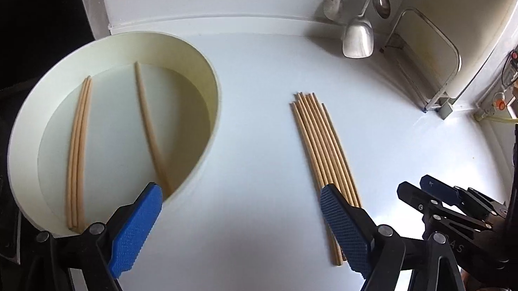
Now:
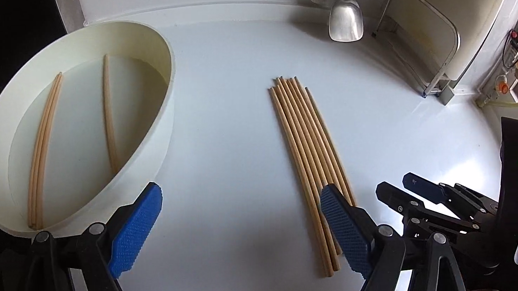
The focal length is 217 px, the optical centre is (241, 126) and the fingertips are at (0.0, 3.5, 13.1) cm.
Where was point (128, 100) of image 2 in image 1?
[165, 109]
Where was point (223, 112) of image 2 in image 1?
[251, 124]
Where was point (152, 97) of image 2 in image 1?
[191, 109]
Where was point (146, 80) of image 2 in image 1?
[181, 91]
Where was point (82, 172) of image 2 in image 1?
[125, 178]
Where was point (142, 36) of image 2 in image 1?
[176, 48]
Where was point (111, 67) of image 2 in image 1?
[144, 75]
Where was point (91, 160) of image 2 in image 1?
[133, 167]
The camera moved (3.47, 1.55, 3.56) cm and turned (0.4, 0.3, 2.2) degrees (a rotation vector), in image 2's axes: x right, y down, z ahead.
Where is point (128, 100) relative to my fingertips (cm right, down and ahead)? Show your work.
Match in image 1: (165, 109)
Lens distortion: too large to triangulate
Depth by eye ≈ 23.1 cm
Right of the camera ≈ -13.4 cm
Down from the camera ≈ -3.0 cm
Offset = (right, down, depth) - fingertips = (-13.4, -3.0, 23.1) - (0.0, 3.5, 13.1) = (-13.4, -6.5, 10.0) cm
Between the fingers? no
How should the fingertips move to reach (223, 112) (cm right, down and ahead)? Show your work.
Match in image 1: (251, 124)
Lens distortion: small
With the camera's turn undone = (251, 124) rotated by (-0.4, -0.3, -2.2) degrees = (250, 125)
Parallax in x = 250 - 223 = 27 px
Pixels from centre = 250 - 241 = 9 px
Depth = (focal length * move right - pixels from centre * move ahead) / parallax = (217 * 3.47 - 9 * 3.56) / 27 = (752.99 - 32.04) / 27 = 720.95 / 27 = 26.7 cm
Right of the camera = (x - centre x) * depth / focal length = (223 - 241) * 26.7 / 217 = -2.2 cm
Down from the camera = (y - centre y) * depth / focal length = (112 - 126) * 26.7 / 217 = -1.7 cm
Offset = (right, down, depth) - fingertips = (-2.2, -1.7, 26.7) - (0.0, 3.5, 13.1) = (-2.2, -5.2, 13.6) cm
Between the fingers? no
